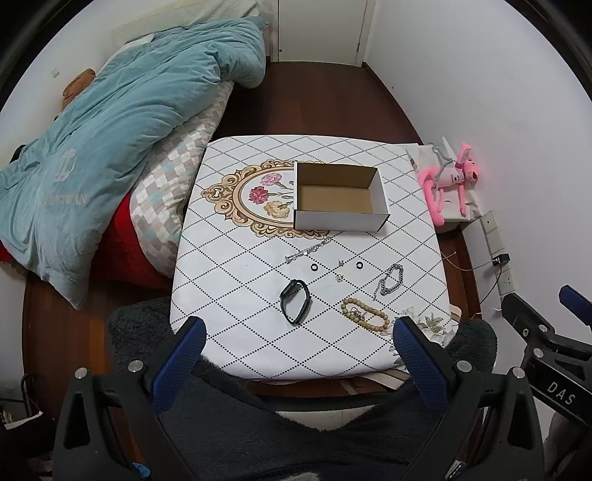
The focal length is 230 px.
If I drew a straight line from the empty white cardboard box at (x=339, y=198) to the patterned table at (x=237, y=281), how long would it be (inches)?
Approximately 10.9in
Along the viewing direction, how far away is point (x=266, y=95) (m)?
Approximately 1.380m
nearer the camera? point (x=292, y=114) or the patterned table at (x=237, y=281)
The patterned table at (x=237, y=281)
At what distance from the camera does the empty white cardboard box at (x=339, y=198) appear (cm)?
Approximately 48.4cm
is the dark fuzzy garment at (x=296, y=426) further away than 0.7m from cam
No
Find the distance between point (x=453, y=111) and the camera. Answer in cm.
Approximately 77.4cm
